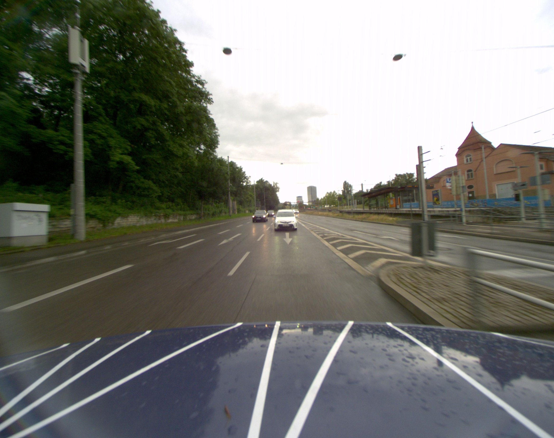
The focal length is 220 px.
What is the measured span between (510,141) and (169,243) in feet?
212

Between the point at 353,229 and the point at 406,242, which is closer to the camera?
the point at 406,242

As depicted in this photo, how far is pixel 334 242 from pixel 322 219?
19.0m

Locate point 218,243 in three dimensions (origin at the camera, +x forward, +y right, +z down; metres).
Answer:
(11.33, -3.05, 1.29)

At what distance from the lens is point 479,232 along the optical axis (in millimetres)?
11817

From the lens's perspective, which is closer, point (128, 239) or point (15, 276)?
point (15, 276)

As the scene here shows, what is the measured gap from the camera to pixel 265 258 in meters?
7.73

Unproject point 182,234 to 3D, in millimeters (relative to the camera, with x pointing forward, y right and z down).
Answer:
(16167, -7086, 1149)

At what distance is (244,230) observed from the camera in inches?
724

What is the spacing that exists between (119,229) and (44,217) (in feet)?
16.1

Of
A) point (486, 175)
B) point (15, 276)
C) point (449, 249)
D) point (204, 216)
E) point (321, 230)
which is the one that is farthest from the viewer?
point (486, 175)

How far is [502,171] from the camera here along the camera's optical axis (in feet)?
142

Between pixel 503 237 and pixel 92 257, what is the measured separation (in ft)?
59.4

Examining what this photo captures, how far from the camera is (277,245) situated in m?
10.3

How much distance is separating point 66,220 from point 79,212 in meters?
1.61

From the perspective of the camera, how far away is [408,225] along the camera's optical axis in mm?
17129

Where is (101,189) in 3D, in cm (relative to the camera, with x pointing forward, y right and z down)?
(2159, -1757, -293)

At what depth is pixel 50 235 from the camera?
11619 mm

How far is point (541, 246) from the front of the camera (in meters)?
8.51

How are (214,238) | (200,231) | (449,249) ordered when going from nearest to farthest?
(449,249), (214,238), (200,231)

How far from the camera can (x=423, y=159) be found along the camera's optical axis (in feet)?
62.5

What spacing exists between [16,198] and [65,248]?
4910mm

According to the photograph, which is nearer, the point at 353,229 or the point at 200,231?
the point at 353,229
